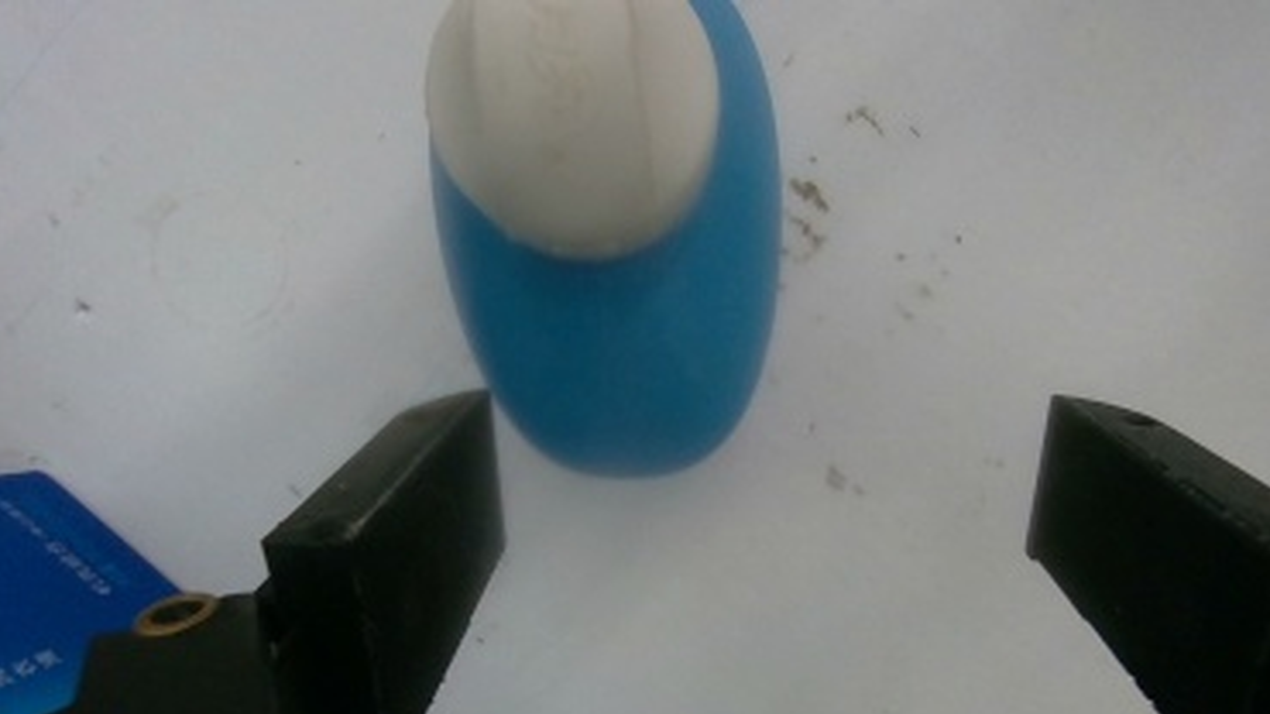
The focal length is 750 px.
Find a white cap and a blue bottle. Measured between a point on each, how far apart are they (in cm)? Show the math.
White cap: pixel (574, 80), depth ≈ 7.3 cm
Blue bottle: pixel (605, 152), depth ≈ 7.8 cm
Gap in the image plane ≈ 0.6 cm
Depth gap = 7.8 − 7.3 = 0.5 cm
Total distance = √(gap in the image plane² + depth gap²) = √(0.6² + 0.5²) = 0.8 cm
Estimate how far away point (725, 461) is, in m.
0.272
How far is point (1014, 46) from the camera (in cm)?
26.4
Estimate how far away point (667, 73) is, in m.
0.076
